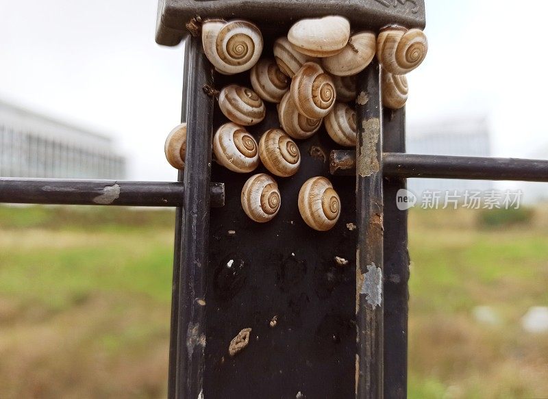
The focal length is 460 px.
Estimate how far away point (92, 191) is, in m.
0.109
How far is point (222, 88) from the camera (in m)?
0.122
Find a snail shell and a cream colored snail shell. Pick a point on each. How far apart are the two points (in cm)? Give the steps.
Snail shell: at (231, 44), depth ≈ 11.1 cm
Cream colored snail shell: at (320, 35), depth ≈ 10.7 cm
Offset across the image ≈ 2.1 cm
Depth offset = 11.1 − 10.7 = 0.4 cm
Straight-line distance = √(offset across the image² + depth offset²) = √(2.1² + 0.4²) = 2.1 cm
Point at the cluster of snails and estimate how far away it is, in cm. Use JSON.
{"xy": [299, 102], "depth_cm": 11.4}
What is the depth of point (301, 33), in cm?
10.9
